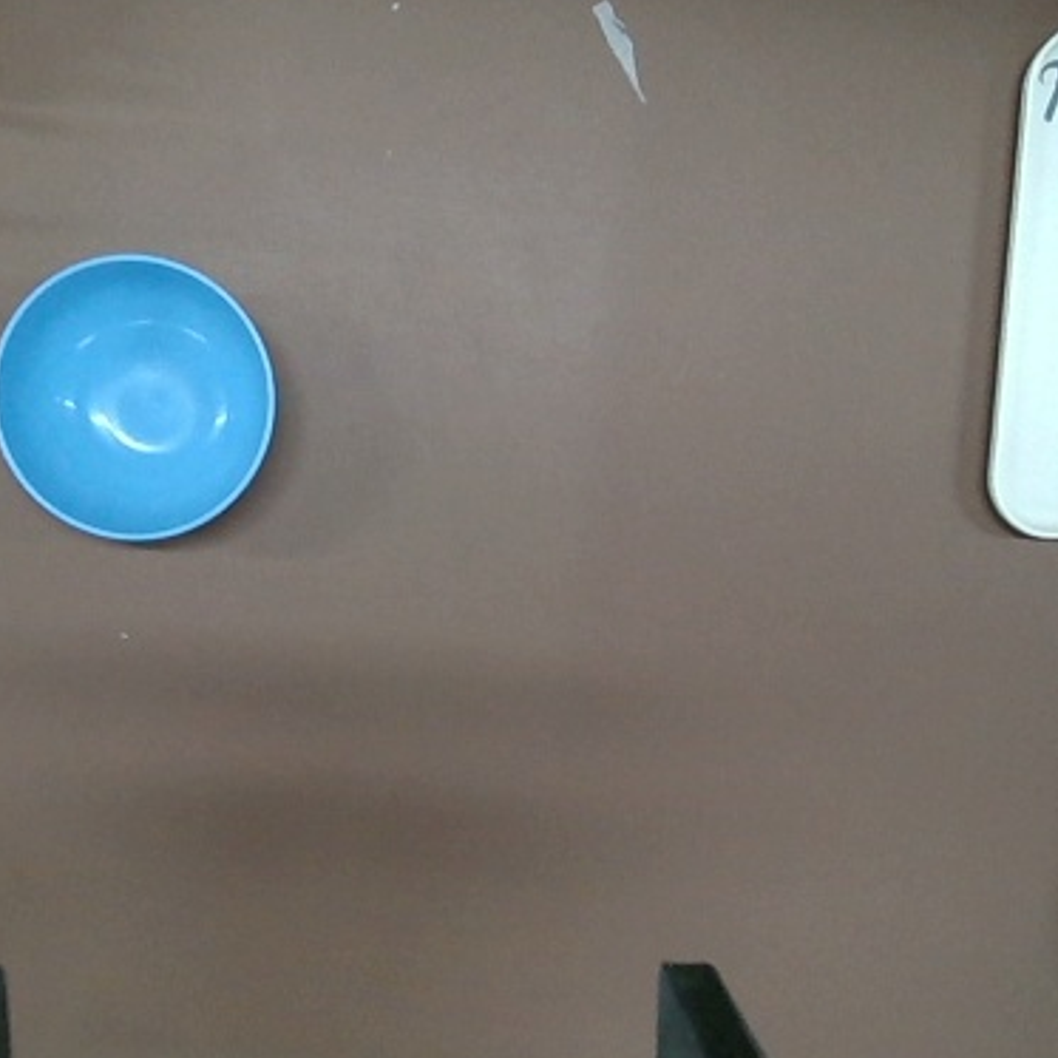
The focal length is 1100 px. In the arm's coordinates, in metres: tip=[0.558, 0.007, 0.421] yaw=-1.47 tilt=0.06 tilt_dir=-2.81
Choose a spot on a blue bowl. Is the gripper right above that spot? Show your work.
Blue bowl: pixel (129, 387)
Where the gripper would land: (375, 569)
Offset right in the image ≈ -0.123 m
Offset up in the image ≈ 0.097 m
Image right, in the arm's axes = (cos(yaw), sin(yaw)) = (cos(-1.47), sin(-1.47)) = (0.101, -0.995)
Image up, in the arm's axes = (-sin(yaw), cos(yaw)) = (0.995, 0.101)
Move = offset right × image right + offset up × image up = -0.123 × (0.101, -0.995) + 0.097 × (0.995, 0.101) = (0.084, 0.132) m
Target = tip + move = (0.558, 0.007) + (0.084, 0.132) = (0.642, 0.139) m
Length of the move = √(0.084² + 0.132²) = 0.156 m
Lined up (within 0.02 m)? 0.156 ≥ 0.02, so no
